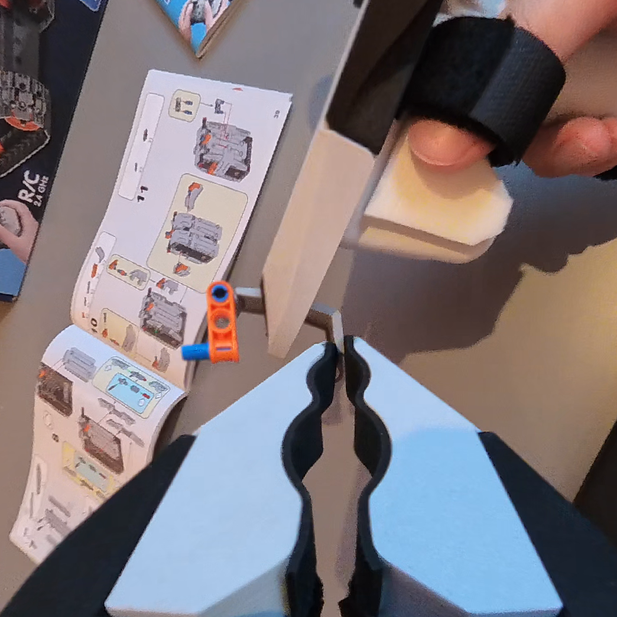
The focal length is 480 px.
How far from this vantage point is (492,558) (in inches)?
2.49

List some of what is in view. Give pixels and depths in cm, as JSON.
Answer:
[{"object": "thin grey panel", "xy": [325, 314], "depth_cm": 15.1}, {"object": "orange connector", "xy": [221, 324], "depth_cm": 14.6}, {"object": "open instruction booklet", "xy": [157, 287], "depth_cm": 32.1}]

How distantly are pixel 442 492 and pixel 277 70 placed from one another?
0.944 feet

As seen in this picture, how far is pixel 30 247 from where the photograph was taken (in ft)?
1.341

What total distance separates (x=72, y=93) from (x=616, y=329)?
39.8cm

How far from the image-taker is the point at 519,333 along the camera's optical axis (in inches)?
8.22

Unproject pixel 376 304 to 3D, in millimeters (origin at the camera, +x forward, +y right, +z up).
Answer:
(249, 37, -1)

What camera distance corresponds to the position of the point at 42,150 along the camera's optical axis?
1.295 ft

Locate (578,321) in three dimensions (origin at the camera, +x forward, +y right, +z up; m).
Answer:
(0.197, 0.118, -0.008)

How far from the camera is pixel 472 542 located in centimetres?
6.6

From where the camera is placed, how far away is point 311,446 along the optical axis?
0.334 feet

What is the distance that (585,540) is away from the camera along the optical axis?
0.213 feet

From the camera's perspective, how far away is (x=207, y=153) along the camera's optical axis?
1.068 feet
